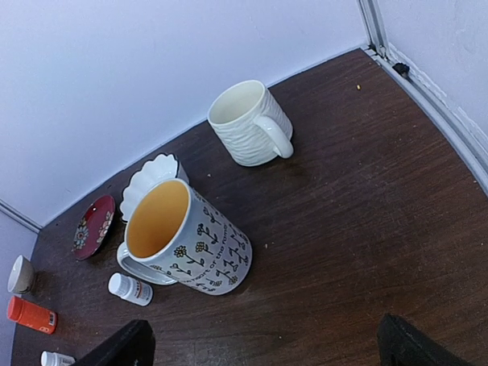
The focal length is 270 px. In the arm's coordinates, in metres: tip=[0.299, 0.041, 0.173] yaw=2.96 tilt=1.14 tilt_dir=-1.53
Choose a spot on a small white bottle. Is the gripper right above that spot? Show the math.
Small white bottle: at (133, 290)
Spot straight below the gripper: (346, 354)
Gap right in the image ≈ -0.255 m
Gap up in the image ≈ 0.083 m
Image right, in the arm's axes = (cos(yaw), sin(yaw)) = (cos(2.96), sin(2.96)) = (-0.984, 0.181)
Image up, in the arm's axes = (-sin(yaw), cos(yaw)) = (-0.181, -0.984)
Move = gap right × image right + gap up × image up = -0.255 × (-0.984, 0.181) + 0.083 × (-0.181, -0.984) = (0.236, -0.128) m
Goal = tip + move = (0.299, 0.041) + (0.236, -0.128) = (0.535, -0.087) m
Length of the move = √(0.236² + (-0.128)²) = 0.268 m
Lined up (within 0.02 m)? 0.268 ≥ 0.02, so no
